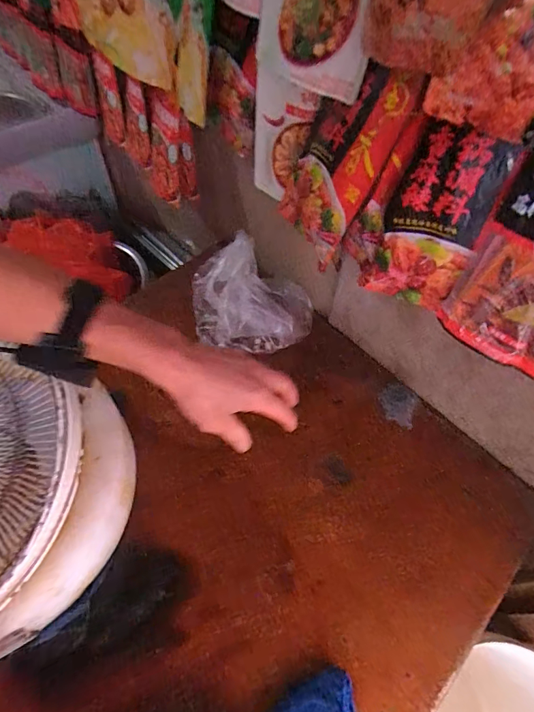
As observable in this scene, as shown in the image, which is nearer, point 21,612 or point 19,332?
point 19,332

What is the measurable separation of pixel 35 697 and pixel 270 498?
0.373 meters

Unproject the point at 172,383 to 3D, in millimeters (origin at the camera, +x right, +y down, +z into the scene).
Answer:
(-85, 25, 358)

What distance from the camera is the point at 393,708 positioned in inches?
19.12

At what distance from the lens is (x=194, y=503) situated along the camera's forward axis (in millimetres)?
623

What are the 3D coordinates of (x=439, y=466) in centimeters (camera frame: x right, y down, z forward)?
(29.0, 18.5, 66.1)

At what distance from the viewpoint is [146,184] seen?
1.027 m

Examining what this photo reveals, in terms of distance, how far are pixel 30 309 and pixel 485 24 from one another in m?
0.402

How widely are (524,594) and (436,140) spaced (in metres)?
0.683

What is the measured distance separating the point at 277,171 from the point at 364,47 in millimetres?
221

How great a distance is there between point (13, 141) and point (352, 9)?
1031 mm

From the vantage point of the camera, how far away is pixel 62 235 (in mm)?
984

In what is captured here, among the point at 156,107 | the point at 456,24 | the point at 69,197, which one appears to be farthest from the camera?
the point at 69,197

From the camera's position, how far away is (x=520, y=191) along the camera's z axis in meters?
0.375

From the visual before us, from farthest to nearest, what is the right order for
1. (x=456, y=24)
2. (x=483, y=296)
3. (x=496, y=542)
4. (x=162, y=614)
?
(x=496, y=542) → (x=162, y=614) → (x=483, y=296) → (x=456, y=24)

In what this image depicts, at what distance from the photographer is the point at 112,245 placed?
104.7 cm

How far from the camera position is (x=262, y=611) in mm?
542

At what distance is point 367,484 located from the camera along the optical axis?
638 millimetres

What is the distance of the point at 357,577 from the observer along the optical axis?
572 mm

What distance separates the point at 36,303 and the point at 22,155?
106.1cm

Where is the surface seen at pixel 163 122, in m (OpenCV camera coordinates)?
(-0.207, -0.466, 0.790)

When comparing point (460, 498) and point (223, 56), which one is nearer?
point (223, 56)

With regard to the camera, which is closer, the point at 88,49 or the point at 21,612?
the point at 21,612
